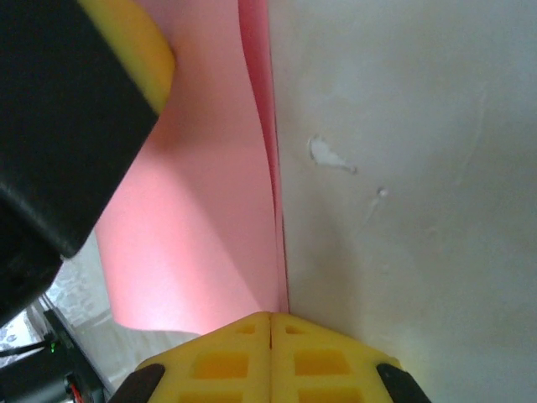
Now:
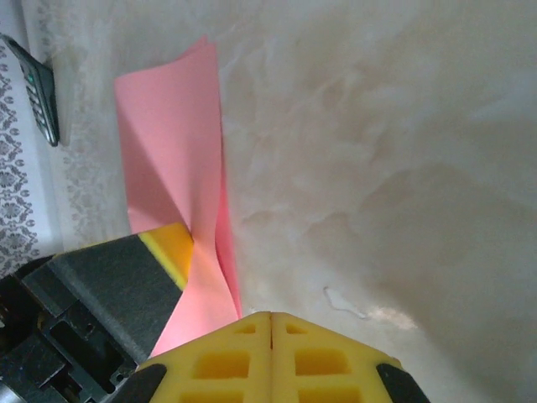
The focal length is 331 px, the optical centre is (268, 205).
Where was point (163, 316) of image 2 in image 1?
[118, 155]
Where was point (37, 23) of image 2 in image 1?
out of view
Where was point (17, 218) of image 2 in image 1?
out of view
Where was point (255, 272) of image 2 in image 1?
[332, 45]
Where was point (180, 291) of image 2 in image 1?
[154, 116]
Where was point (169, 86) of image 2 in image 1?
out of view
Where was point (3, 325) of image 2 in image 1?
out of view
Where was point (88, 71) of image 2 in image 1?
out of view
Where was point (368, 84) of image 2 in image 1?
out of view
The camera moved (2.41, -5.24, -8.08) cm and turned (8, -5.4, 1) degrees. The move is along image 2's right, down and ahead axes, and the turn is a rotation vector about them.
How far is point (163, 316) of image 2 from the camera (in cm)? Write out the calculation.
Match in image 1: (118, 155)
Lens distortion: small
Corrected for the turn = (118, 155) rotated by (-8, 5.4, -1) degrees = (155, 205)
Shift in y = 205 - 316 = -111 px
Pixels from centre = 205 - 205 = 0 px
Depth = (focal length * move down - pixels from centre * move ahead) / shift = (331 * (-5.24) - 0 * (-8.08)) / (-111) = (-1734.44 - 0) / (-111) = -1734.44 / (-111) = 15.6 cm
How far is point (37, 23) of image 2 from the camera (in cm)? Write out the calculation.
Match in image 1: out of view, so can't triangulate
Depth by eye ~ 50.0 cm
